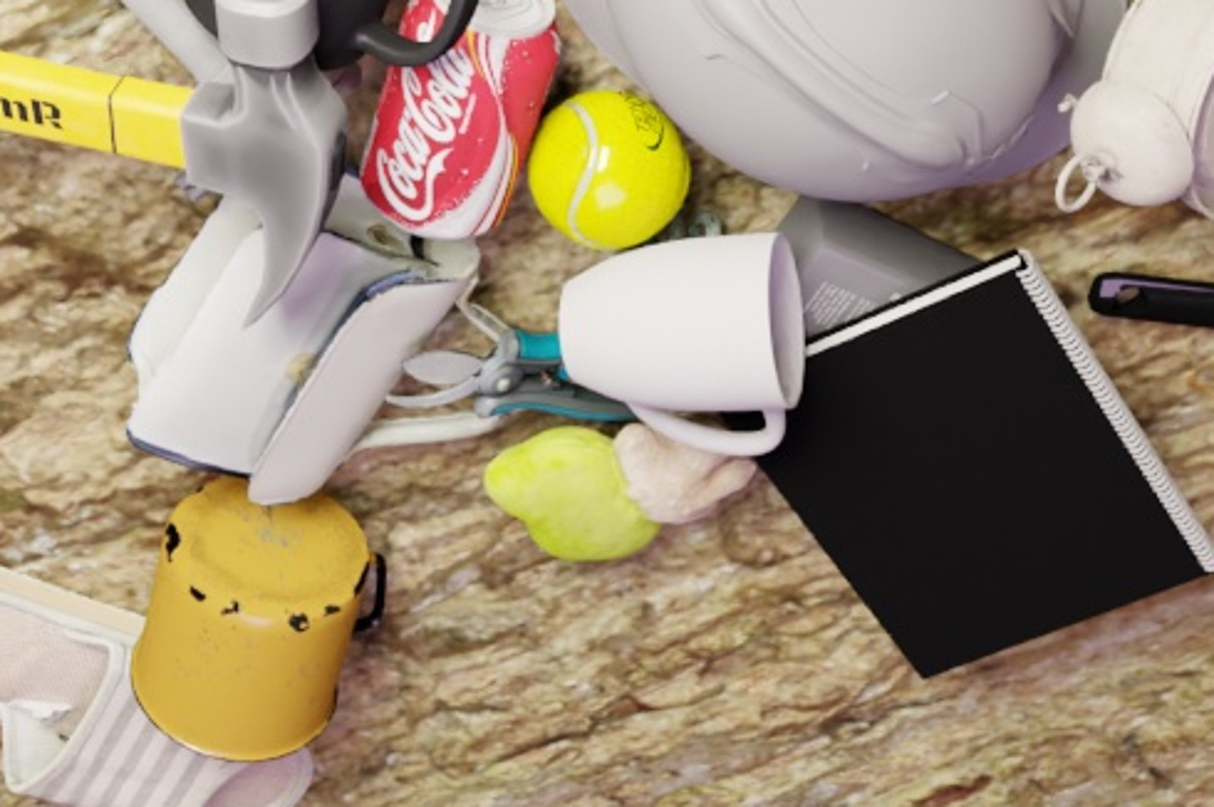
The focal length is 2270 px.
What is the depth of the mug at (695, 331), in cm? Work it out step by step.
Endpoints: (558, 345), (805, 345)
True span ≈ 10.2 cm
Span in the image = 805 − 558 = 247 px
Depth = focal length × true span ÷ span in the image = 2270 × 10.2 ÷ 247 = 93.7 cm
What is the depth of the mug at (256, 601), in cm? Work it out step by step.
Endpoints: (318, 494), (245, 761)
True span ≈ 13.1 cm
Span in the image = √((318 − 245)² + (761 − 494)²) = 277 px
Depth = focal length × true span ÷ span in the image = 2270 × 13.1 ÷ 277 = 107.4 cm
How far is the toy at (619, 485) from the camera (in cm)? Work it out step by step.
Endpoints: (482, 480), (758, 473)
True span ≈ 12.7 cm
Span in the image = √((758 − 482)² + (480 − 473)²) = 276 px
Depth = focal length × true span ÷ span in the image = 2270 × 12.7 ÷ 276 = 104.5 cm
